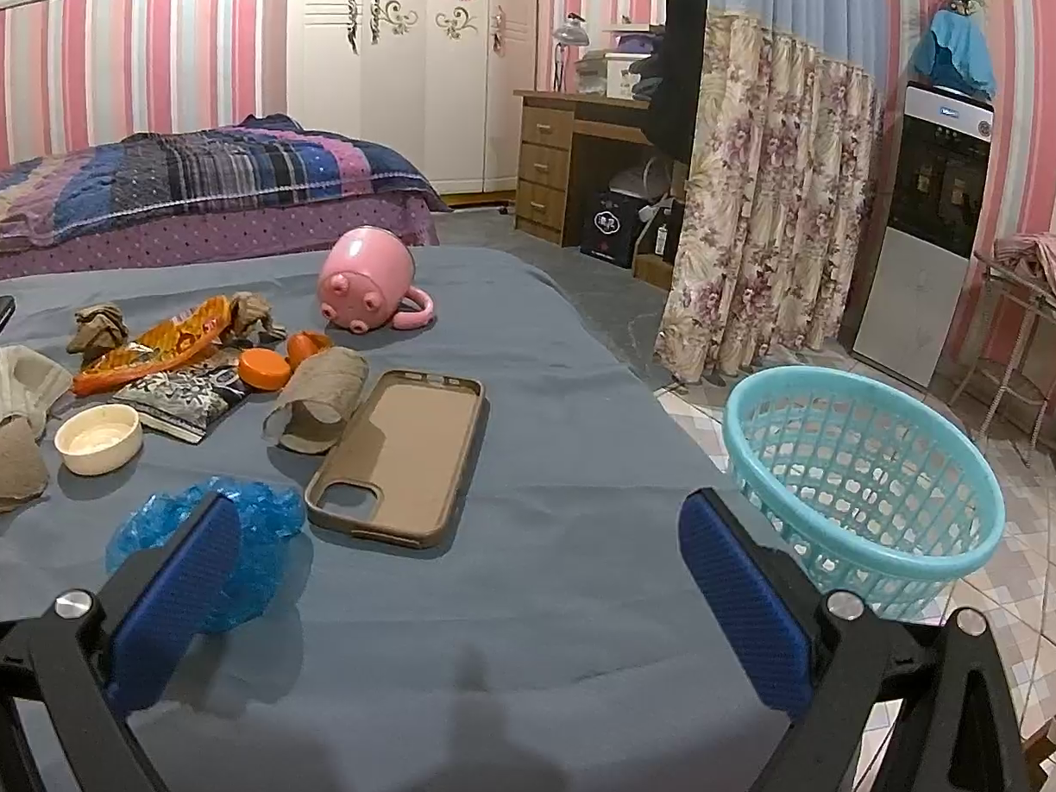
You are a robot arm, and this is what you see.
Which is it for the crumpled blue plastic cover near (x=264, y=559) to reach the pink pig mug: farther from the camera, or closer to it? Farther.
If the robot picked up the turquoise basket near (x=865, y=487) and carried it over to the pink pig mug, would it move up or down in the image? Up.
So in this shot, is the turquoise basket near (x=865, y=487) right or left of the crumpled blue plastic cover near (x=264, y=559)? Right.
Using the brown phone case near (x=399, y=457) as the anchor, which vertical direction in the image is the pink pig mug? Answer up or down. Up.
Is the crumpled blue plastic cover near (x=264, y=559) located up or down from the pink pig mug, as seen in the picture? Down.
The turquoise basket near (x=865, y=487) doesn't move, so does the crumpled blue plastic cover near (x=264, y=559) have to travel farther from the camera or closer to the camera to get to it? Farther.
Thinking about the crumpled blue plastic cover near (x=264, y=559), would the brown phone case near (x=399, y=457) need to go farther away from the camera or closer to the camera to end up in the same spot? Closer.
